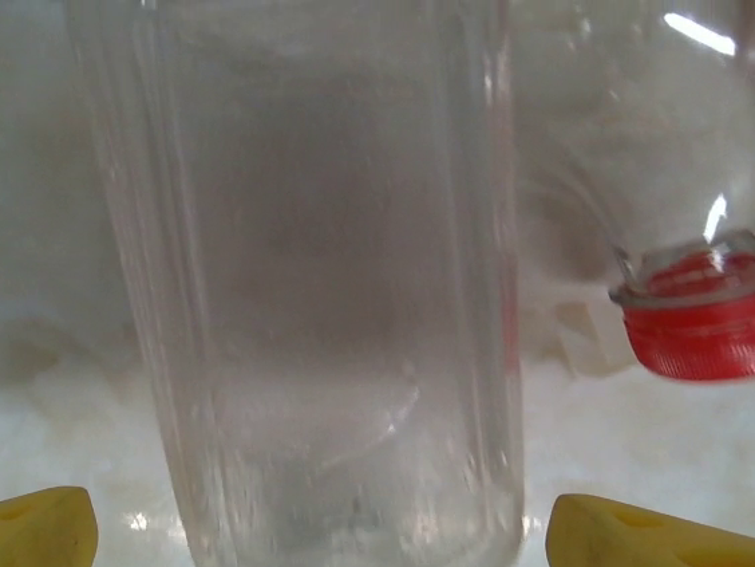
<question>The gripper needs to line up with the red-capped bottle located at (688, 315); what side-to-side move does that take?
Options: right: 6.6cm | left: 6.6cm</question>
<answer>right: 6.6cm</answer>
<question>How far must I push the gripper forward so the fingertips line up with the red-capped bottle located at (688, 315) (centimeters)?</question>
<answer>1.7cm</answer>
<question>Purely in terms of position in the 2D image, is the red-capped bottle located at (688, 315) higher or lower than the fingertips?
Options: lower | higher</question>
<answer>higher</answer>
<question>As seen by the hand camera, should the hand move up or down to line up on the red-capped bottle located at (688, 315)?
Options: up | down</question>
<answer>up</answer>
